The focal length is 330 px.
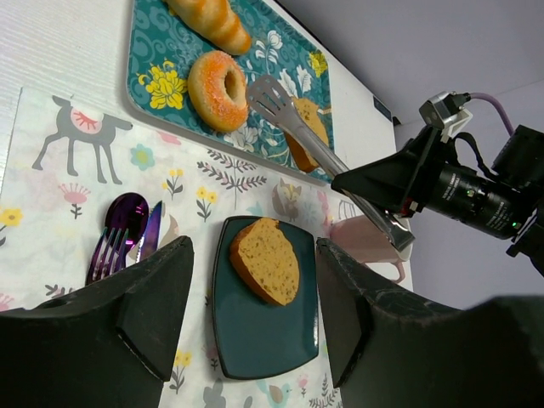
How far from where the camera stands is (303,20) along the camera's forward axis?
0.665 m

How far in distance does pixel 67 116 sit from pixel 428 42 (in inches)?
27.24

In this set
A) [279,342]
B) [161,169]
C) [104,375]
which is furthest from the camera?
[279,342]

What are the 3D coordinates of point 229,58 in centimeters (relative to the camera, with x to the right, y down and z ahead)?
(-4.4, -18.1, 40.4)

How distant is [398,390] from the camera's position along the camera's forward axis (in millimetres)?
63

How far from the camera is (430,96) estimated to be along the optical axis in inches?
32.71

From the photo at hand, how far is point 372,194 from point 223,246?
17.5 centimetres

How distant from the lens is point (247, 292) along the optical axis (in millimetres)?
384

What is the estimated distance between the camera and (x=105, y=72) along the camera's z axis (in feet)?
1.057

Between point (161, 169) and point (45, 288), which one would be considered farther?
point (161, 169)

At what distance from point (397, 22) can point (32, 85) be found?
0.639 metres

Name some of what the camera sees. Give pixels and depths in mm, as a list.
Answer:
- doughnut (218,89): 380 mm
- pink mug (365,242): 508 mm

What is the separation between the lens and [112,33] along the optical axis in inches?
13.20

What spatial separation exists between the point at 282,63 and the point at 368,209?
0.994 ft

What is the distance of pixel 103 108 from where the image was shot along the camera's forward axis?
314 millimetres

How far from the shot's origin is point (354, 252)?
1.730 feet

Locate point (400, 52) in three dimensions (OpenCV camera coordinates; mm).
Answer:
(292, -334, 713)

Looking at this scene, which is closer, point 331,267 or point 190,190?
point 331,267
